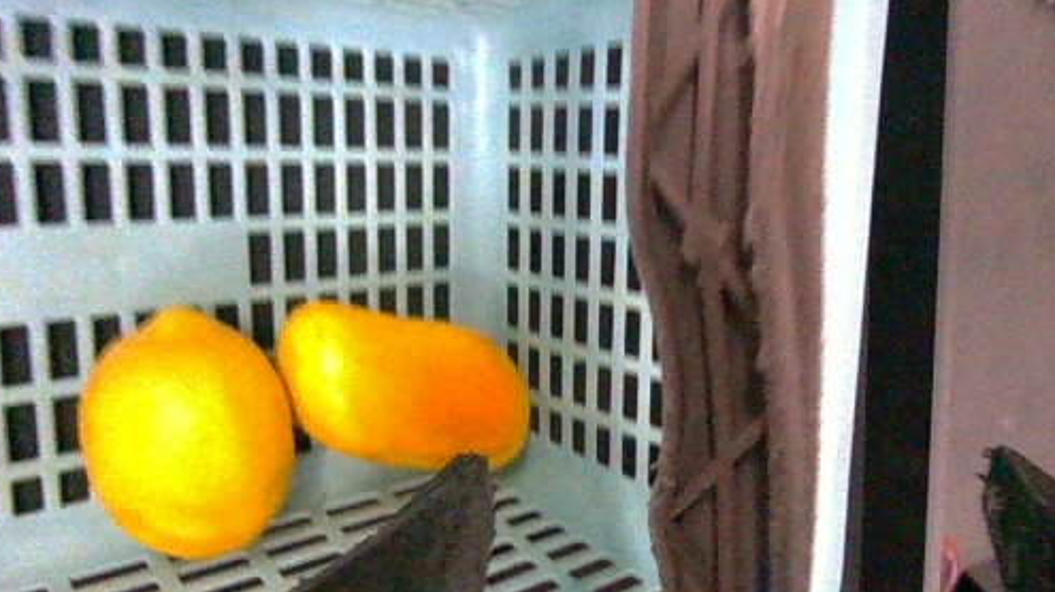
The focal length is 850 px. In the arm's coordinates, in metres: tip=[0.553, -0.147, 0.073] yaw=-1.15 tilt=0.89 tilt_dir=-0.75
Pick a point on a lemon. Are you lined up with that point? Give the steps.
Lemon: at (188, 446)
Where the gripper would land if lowered vertically: (28, 229)
Offset right in the image: about 0.024 m
Offset up in the image: about -0.068 m
Image right, in the arm's axes = (cos(yaw), sin(yaw)) = (cos(-1.15), sin(-1.15)) = (0.408, -0.913)
Image up, in the arm's axes = (-sin(yaw), cos(yaw)) = (0.913, 0.408)
Move = offset right * image right + offset up * image up = 0.024 * (0.408, -0.913) + (-0.068) * (0.913, 0.408) = (-0.052, -0.050) m
Goal = tip + move = (0.553, -0.147) + (-0.052, -0.050) = (0.501, -0.197) m
Length of the move = sqrt((-0.052)^2 + (-0.050)^2) = 0.072 m
Lined up (within 0.02 m)? 0.072 >= 0.02, so no
